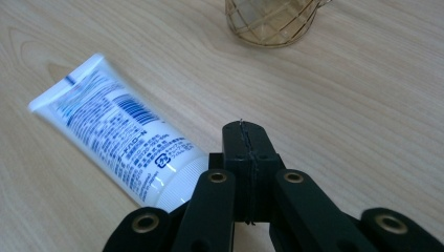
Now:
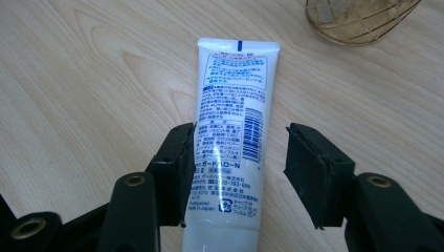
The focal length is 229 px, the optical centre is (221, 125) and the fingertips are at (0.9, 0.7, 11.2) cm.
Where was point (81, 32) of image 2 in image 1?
[11, 46]
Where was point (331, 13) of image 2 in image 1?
[240, 17]
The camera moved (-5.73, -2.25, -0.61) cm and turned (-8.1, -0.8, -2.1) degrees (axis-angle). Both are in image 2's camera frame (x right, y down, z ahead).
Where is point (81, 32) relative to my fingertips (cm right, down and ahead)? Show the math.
Same point in image 1: (11, 46)
Lens distortion: small
Corrected for the turn = (11, 46) rotated by (8.1, 0.8, 2.1) degrees = (7, 1)
Shift in x = 7 - 81 = -74 px
Pixels from centre = 7 - 221 = -214 px
Depth = (focal length × move right - pixels from centre × move ahead) / shift = (229 × (-5.73) - (-214) × (-0.61)) / (-74) = (-1312.17 - 130.54) / (-74) = -1442.71 / (-74) = 19.5 cm
Right of the camera ≈ -12.1 cm
Down from the camera ≈ -8.1 cm
From the fingertips = (right, down, depth) - fingertips = (-12.1, -8.1, 19.5) - (0.9, 0.7, 11.2) = (-13.0, -8.8, 8.3) cm
Would closing now pinch that exact spot? no
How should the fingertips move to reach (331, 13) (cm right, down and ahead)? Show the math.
Same point in image 1: (240, 17)
Lens distortion: small
Corrected for the turn = (240, 17) rotated by (8.1, 0.8, 2.1) degrees = (250, -25)
Shift in x = 250 - 331 = -81 px
Pixels from centre = 250 - 221 = 29 px
Depth = (focal length × move right - pixels from centre × move ahead) / shift = (229 × (-5.73) - 29 × (-0.61)) / (-81) = (-1312.17 - (-17.69)) / (-81) = -1294.48 / (-81) = 16.0 cm
Right of the camera = (x - centre x) × depth / focal length = (331 - 221) × 16.0 / 229 = 7.7 cm
Down from the camera = (y - centre y) × depth / focal length = (13 - 125) × 16.0 / 229 = -7.8 cm
From the fingertips = (right, down, depth) - fingertips = (7.7, -7.8, 16.0) - (0.9, 0.7, 11.2) = (6.8, -8.5, 4.8) cm
Would closing now pinch that exact spot? no
